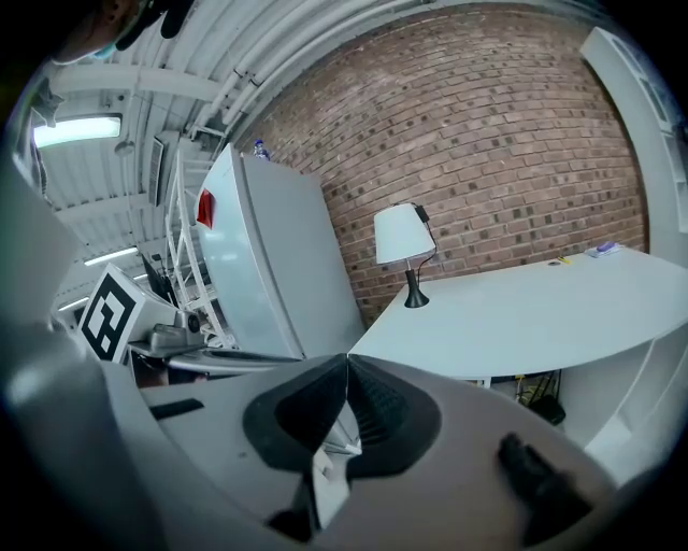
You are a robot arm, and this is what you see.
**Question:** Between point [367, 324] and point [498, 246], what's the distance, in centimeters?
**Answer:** Best guess: 91.4 centimeters.

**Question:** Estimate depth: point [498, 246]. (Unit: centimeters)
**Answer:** 63.0 centimeters, roughly.

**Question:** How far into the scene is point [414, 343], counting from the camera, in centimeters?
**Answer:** 39.0 centimeters from the camera.

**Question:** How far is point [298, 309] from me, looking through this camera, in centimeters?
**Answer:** Somewhere near 60.5 centimeters.

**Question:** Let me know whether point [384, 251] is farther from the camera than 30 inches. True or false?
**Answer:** False

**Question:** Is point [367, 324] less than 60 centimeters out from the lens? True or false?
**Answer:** False

